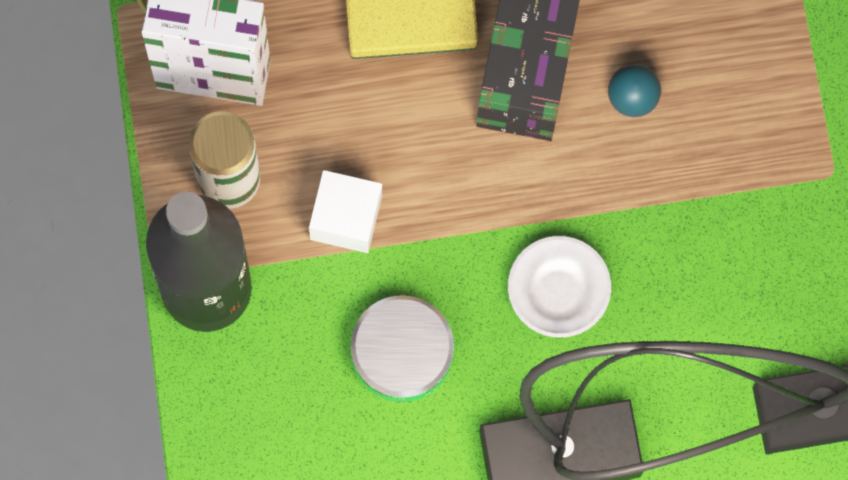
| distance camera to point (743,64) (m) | 2.9 |
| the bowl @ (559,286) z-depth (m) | 2.9 |
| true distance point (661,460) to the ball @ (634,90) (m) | 0.3 |
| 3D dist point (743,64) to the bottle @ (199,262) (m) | 0.5 |
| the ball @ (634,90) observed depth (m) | 2.9 |
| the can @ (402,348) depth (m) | 2.8 |
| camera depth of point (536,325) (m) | 2.9 |
